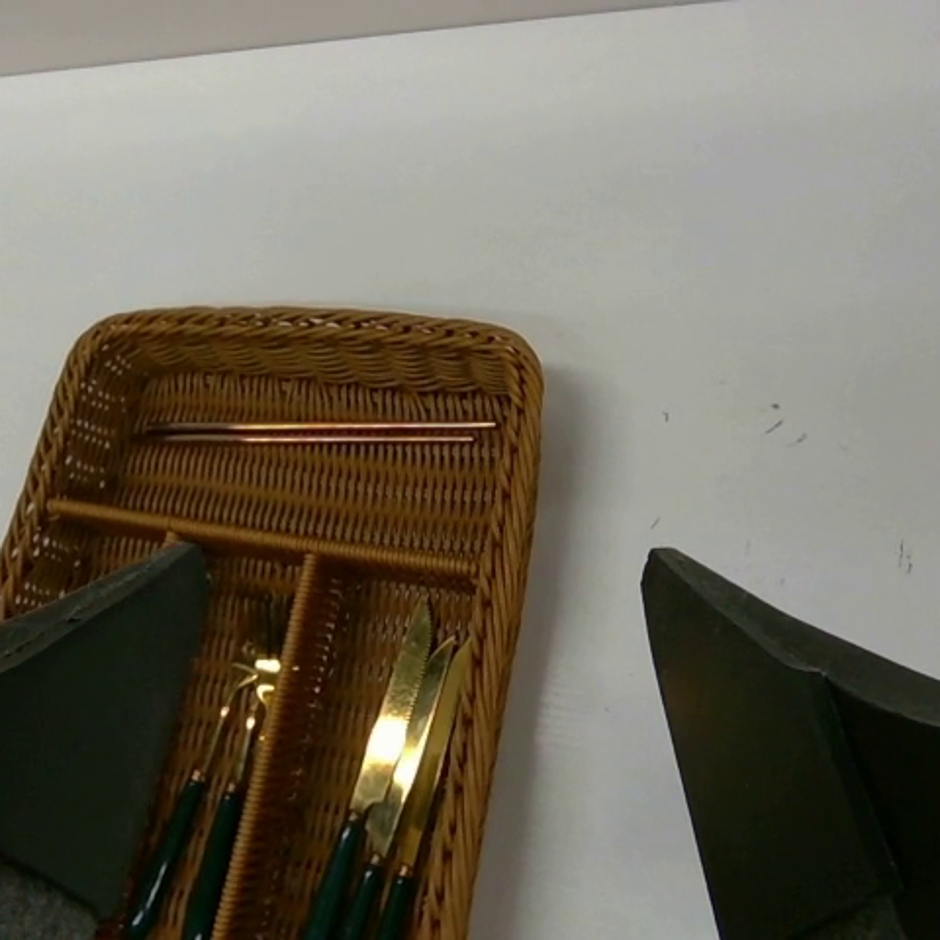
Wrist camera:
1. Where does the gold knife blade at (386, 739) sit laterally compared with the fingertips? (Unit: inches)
My estimate is 1.0 in left.
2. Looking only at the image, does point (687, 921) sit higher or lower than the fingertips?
Point (687, 921) is lower in the image.
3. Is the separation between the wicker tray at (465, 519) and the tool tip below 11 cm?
no
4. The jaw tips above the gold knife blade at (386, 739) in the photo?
Yes.
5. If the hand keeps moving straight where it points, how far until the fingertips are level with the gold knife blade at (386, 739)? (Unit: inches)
It's 2.4 in.
